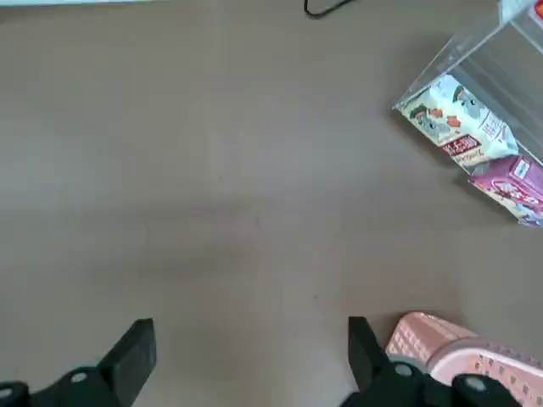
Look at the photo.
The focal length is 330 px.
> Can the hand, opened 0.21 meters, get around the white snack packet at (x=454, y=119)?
Yes
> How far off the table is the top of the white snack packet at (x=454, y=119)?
0.112 meters
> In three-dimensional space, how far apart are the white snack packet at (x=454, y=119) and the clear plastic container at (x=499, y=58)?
0.102 meters
